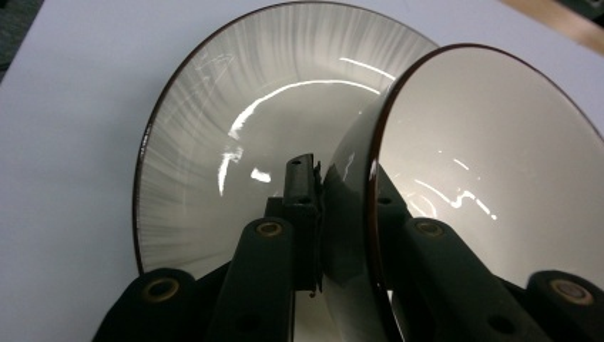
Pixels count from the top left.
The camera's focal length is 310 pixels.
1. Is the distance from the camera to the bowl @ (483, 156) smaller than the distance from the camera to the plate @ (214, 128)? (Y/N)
N
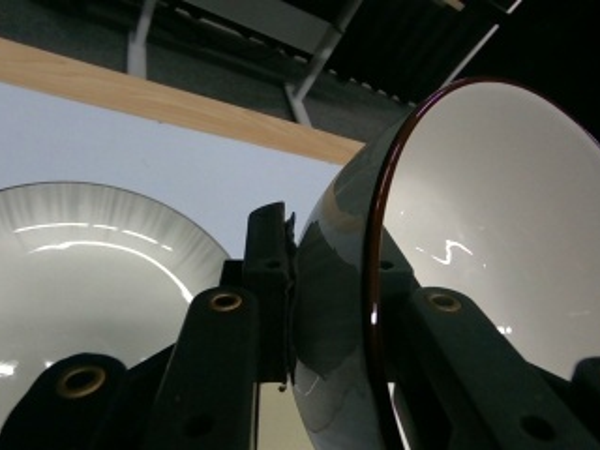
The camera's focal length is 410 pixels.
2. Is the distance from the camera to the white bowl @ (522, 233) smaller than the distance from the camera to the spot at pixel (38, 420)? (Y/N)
N
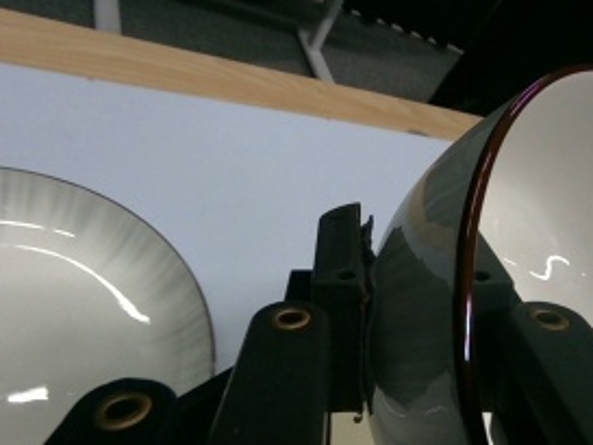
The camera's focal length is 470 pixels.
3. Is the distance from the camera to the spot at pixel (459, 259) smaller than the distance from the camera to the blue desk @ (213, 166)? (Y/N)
Y
